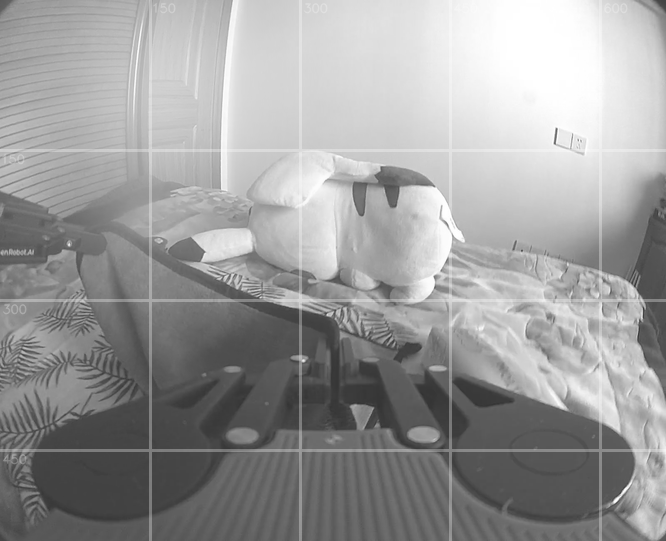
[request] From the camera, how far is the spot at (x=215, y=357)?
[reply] 15.9 cm from the camera.
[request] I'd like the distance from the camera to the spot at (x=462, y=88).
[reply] 109.1 cm or so.
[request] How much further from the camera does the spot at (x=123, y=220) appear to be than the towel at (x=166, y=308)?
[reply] 43.4 cm behind.
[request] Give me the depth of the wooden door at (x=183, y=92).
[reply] 125.3 cm.
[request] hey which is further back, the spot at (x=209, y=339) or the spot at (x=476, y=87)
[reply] The spot at (x=476, y=87) is further away.
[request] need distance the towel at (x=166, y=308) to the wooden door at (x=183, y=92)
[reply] Roughly 160.1 cm in a straight line.
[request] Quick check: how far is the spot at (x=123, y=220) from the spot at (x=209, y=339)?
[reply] The distance is about 64.0 cm.
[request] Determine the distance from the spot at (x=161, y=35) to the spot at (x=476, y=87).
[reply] approx 149.4 cm
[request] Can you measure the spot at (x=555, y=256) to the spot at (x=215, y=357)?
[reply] Straight line: 152.3 cm.
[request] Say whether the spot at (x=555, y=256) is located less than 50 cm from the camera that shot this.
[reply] no
